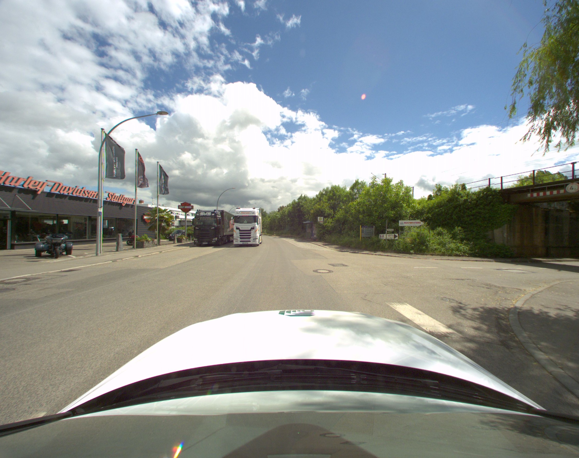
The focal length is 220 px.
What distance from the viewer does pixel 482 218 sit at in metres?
18.6

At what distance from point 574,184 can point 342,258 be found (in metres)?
16.1

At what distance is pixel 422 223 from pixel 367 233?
461 cm

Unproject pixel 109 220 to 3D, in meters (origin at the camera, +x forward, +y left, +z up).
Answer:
(29.93, 25.46, 1.04)

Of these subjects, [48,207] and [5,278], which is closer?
[5,278]

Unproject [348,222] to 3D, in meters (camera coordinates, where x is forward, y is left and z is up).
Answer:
(25.96, -6.56, 0.60)

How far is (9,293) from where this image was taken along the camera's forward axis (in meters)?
5.46

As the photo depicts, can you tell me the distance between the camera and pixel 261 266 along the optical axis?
31.2 feet

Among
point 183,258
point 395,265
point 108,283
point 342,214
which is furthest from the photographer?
point 342,214

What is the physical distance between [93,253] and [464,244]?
26.7 metres

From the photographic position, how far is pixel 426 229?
20.1 meters

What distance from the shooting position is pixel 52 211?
57.4 ft

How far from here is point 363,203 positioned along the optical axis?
855 inches

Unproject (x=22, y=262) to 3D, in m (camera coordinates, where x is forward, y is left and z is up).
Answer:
(9.93, 12.44, -1.59)

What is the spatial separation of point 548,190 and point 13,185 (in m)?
38.4

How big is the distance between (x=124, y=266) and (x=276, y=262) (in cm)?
690

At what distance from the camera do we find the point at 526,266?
43.1 feet

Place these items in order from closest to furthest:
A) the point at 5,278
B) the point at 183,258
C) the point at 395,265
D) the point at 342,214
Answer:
the point at 5,278, the point at 395,265, the point at 183,258, the point at 342,214

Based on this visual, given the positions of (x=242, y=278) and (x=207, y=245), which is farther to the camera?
(x=207, y=245)

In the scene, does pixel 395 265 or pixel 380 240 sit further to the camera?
pixel 380 240

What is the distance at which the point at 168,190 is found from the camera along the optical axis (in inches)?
875

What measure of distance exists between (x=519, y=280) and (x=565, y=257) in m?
18.0

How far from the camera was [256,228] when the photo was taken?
21734 mm
